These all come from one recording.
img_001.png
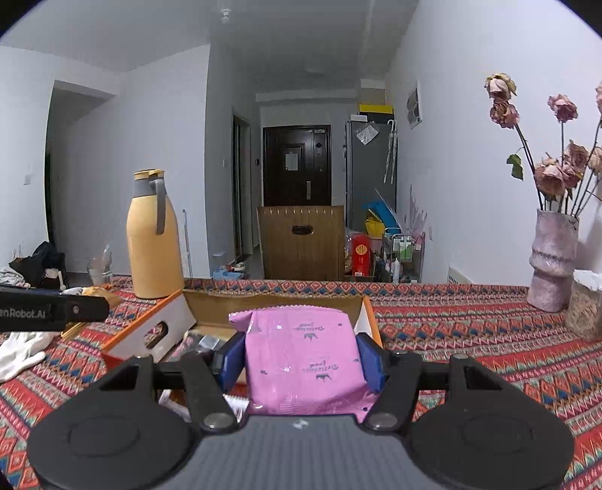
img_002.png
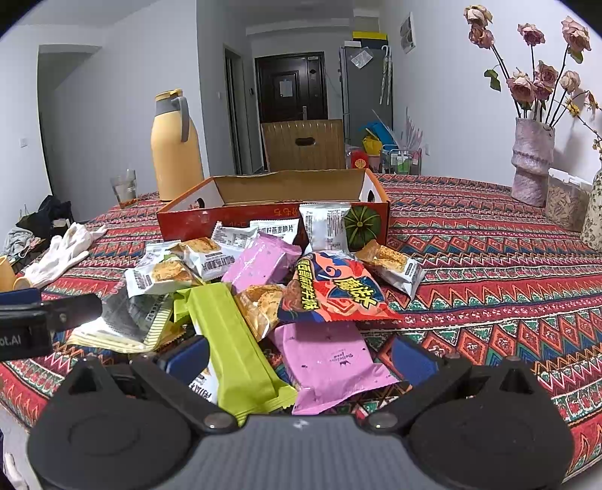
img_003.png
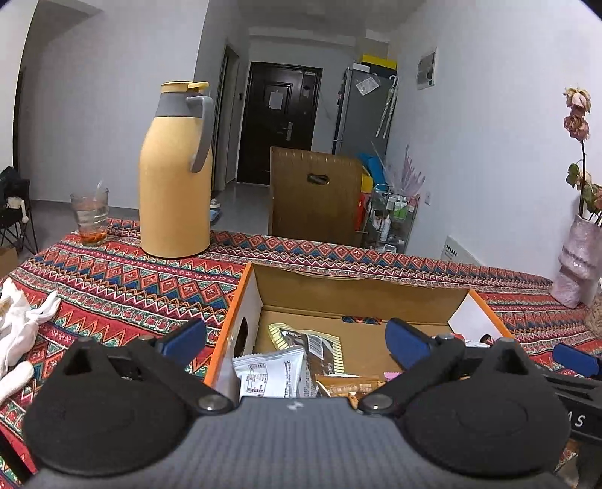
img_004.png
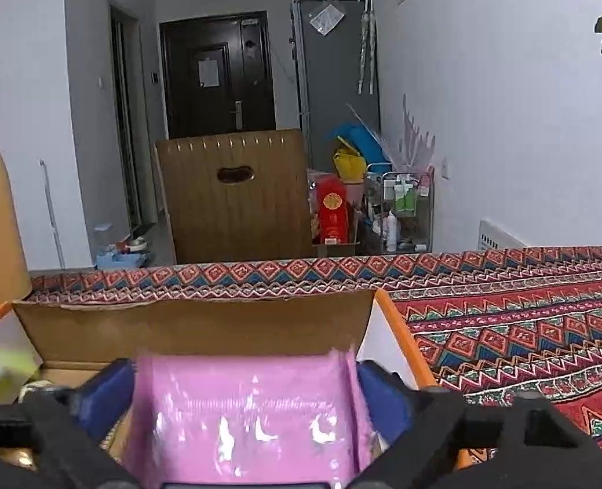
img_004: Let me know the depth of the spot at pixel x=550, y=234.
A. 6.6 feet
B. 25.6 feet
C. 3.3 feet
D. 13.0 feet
C

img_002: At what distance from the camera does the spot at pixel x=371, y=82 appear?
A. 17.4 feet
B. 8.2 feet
B

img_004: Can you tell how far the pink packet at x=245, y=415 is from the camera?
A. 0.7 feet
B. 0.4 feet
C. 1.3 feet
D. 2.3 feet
B

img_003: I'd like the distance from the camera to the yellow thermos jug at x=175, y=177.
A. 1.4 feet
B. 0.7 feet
A

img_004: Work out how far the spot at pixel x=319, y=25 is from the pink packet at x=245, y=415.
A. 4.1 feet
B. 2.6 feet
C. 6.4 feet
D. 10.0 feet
D

